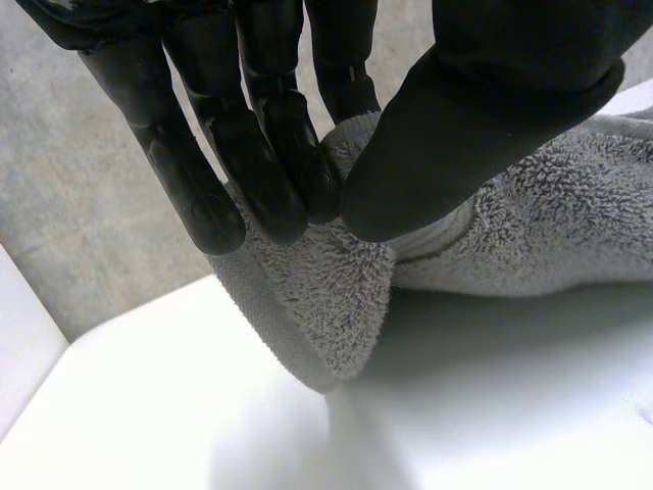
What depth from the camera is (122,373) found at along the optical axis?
1.426 ft

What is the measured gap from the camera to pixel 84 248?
22.34 inches

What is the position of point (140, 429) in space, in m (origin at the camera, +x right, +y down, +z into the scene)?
(-0.158, 0.153, 0.336)

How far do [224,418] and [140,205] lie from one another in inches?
14.90

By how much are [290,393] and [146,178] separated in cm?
40.8

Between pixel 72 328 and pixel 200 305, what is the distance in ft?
0.719

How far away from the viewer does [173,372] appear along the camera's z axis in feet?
1.309

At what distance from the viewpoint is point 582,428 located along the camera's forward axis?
193mm

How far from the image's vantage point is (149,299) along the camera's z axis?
1.992 ft

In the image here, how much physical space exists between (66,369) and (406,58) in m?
0.655

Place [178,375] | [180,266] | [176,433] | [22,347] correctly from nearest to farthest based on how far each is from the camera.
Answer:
[176,433]
[178,375]
[22,347]
[180,266]

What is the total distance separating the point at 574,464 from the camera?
0.181 meters

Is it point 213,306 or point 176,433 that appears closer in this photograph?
point 176,433

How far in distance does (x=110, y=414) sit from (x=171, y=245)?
11.12 inches

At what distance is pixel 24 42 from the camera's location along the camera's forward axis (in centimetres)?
49.4

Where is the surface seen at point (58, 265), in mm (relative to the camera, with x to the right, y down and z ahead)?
(-381, 25, 563)

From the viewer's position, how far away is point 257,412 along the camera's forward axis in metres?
0.302

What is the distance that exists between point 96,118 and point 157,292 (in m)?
0.258

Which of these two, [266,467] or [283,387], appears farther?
[283,387]

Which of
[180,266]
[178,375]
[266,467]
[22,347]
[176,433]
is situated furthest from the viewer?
[180,266]

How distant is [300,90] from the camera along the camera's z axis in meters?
0.604

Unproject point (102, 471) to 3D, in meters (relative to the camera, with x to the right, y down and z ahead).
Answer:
(-0.172, 0.171, 0.304)

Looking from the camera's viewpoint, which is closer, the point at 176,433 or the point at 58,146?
the point at 176,433
